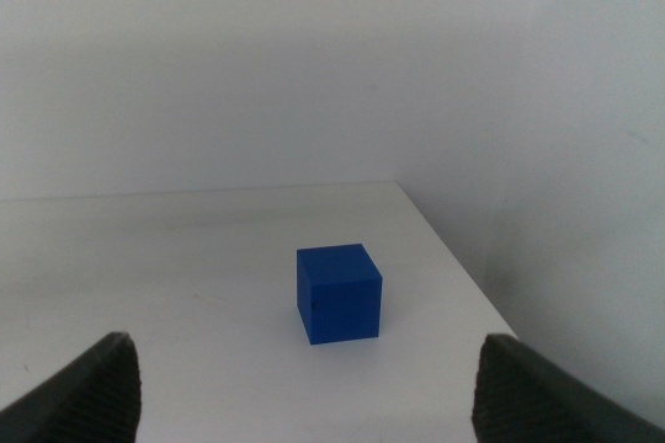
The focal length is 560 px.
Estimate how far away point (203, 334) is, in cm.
41.5
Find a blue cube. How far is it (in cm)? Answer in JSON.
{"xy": [339, 278], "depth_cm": 38.4}
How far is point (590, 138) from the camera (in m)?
0.524
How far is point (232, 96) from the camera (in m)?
0.616
